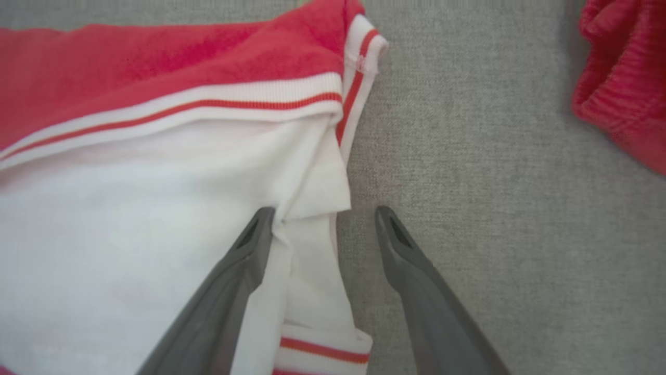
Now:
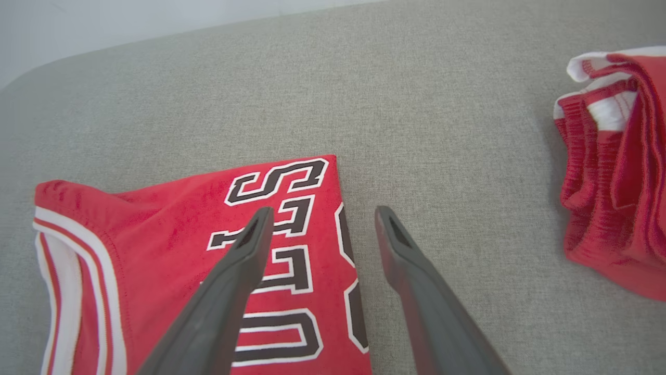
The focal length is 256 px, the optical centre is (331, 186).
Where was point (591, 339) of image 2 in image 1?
[595, 234]
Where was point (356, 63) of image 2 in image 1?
out of view
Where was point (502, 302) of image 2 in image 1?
[477, 180]
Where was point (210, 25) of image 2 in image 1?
out of view
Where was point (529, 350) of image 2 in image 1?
[508, 248]
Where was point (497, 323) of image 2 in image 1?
[465, 209]
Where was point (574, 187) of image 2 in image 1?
[605, 4]
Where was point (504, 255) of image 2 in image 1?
[488, 112]
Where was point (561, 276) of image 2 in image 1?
[565, 145]
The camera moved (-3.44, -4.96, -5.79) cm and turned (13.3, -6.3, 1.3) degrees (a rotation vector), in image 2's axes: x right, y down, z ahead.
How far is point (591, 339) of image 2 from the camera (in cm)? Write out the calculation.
Same point in image 1: (595, 234)
Lens distortion: too large to triangulate
Depth ≈ 13.2 cm
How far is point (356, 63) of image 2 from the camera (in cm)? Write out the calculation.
Same point in image 1: out of view, so can't triangulate
Depth ≈ 24.3 cm
